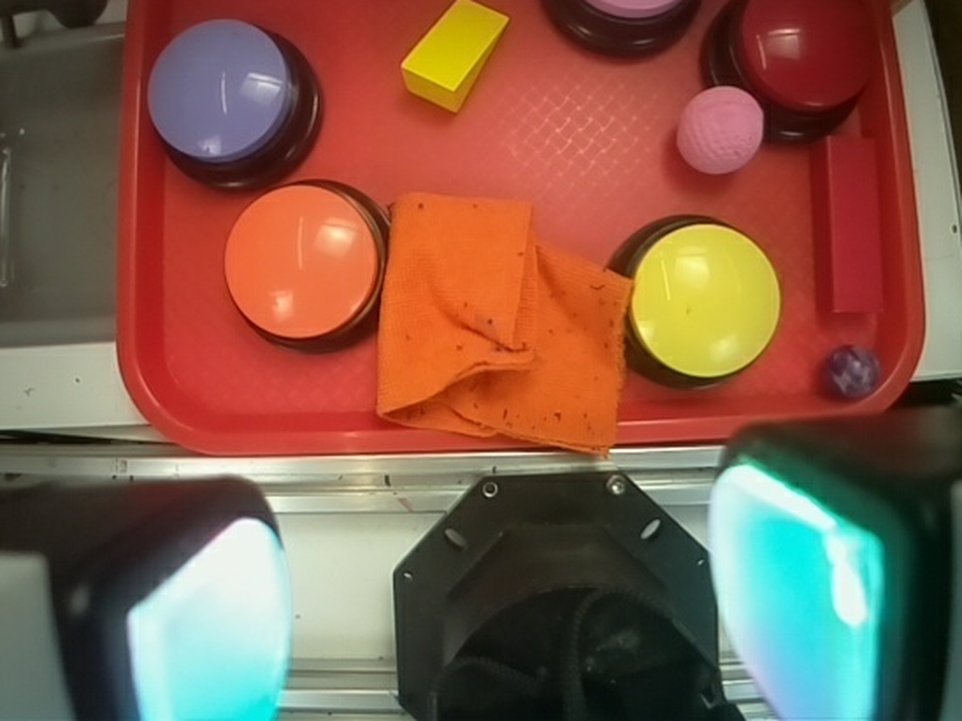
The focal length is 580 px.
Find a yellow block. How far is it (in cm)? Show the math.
Position in the image: (453, 51)
Edge pixels: (423, 35), (482, 67)
Apparent span = sqrt((482 - 423)**2 + (67 - 35)**2) = 67 px
Real span ~ 3.3 cm
Distance from the camera = focal length * real span / apparent span = 580 * 3.3 / 67 = 28.6 cm
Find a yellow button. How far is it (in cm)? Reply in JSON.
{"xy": [703, 297], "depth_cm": 26.8}
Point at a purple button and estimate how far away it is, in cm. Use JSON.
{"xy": [225, 95], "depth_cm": 27.0}
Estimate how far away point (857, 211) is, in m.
0.290
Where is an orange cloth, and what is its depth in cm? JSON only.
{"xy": [488, 327], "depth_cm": 26.2}
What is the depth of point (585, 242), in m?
0.295
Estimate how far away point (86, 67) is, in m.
0.307
